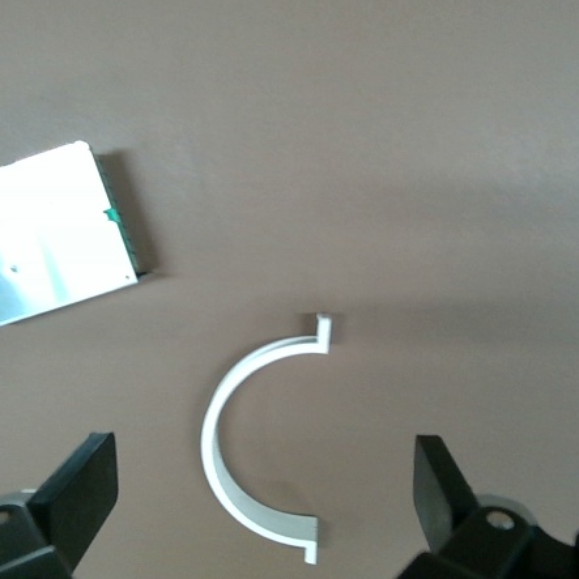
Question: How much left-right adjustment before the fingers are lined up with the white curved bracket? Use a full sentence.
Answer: Relative to the jaws, the side-to-side position of the white curved bracket is 8 mm to the right.

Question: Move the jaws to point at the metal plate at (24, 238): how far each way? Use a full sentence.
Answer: The lateral and vertical move bringing the gripper in line with the metal plate is 174 mm to the left and 68 mm up.

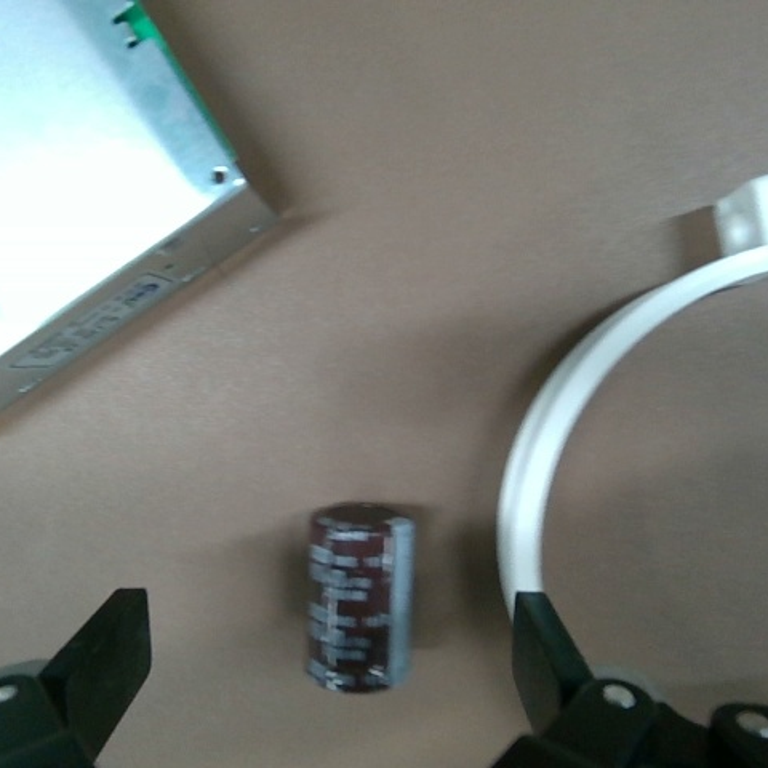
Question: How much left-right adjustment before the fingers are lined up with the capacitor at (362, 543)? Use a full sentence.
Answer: Relative to the jaws, the side-to-side position of the capacitor is 8 mm to the right.

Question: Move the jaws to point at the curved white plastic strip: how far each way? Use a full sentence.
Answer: The lateral and vertical move bringing the gripper in line with the curved white plastic strip is 112 mm to the right and 108 mm up.

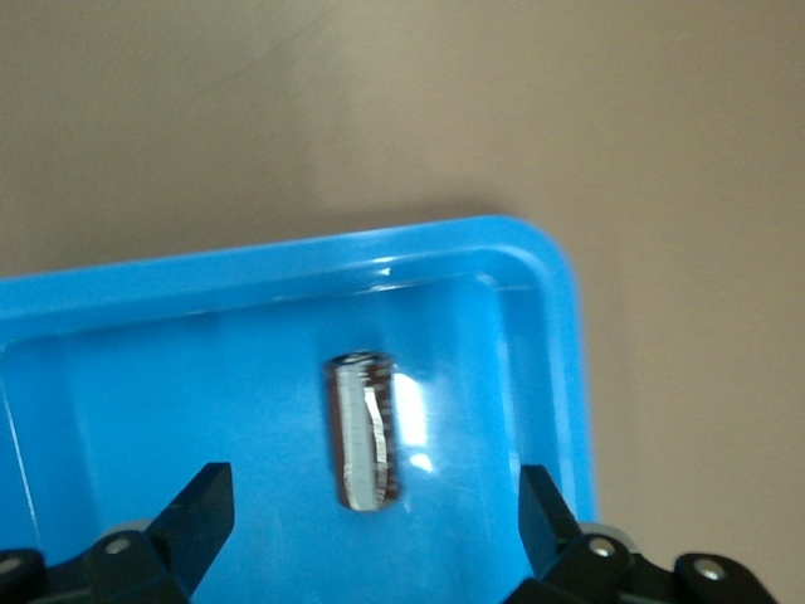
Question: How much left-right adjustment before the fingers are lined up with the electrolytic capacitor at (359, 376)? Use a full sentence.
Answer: Relative to the jaws, the side-to-side position of the electrolytic capacitor is 9 mm to the left.

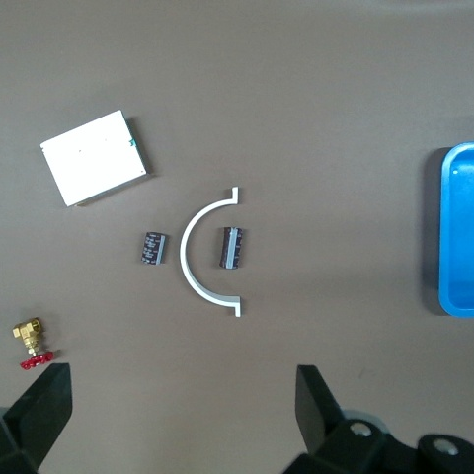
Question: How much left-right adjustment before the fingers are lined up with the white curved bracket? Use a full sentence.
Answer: Relative to the jaws, the side-to-side position of the white curved bracket is 47 mm to the right.

